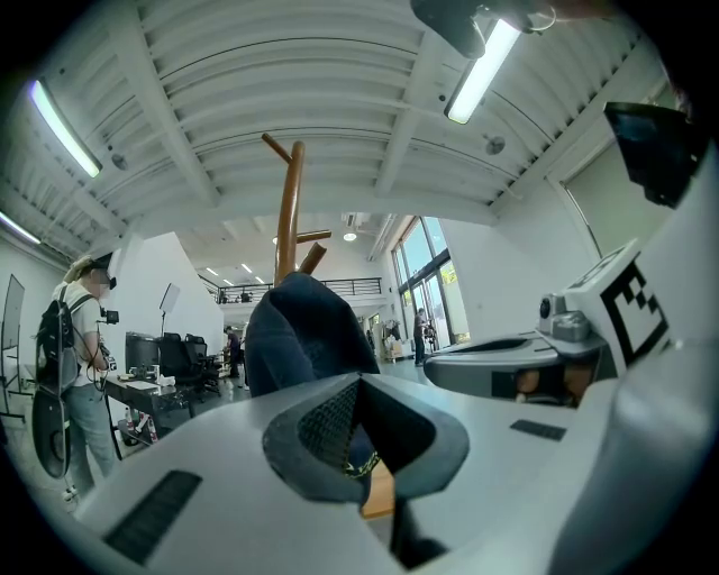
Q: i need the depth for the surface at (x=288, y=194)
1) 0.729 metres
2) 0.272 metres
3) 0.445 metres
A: 2
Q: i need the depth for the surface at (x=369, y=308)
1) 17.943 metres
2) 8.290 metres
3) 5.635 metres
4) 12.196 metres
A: 3
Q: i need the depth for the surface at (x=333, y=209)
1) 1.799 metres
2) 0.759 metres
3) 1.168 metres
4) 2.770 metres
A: 1
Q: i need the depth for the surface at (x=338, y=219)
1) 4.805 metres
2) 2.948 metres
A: 1
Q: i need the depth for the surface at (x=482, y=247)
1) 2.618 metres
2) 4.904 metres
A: 1
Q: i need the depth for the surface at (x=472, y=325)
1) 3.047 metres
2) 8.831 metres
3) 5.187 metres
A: 1
